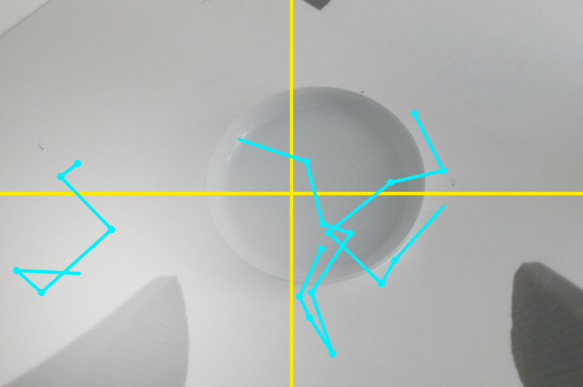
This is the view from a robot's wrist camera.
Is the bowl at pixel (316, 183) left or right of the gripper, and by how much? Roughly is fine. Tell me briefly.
Roughly 2 cm left.
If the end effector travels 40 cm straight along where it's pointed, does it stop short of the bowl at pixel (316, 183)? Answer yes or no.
no
